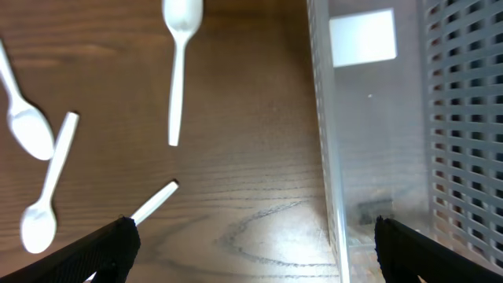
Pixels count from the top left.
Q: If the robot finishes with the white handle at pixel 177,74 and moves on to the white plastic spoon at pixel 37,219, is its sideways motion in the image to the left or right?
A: left
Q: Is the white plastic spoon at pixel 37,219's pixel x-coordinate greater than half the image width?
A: no
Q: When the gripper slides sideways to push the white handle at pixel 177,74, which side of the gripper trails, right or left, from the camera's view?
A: right
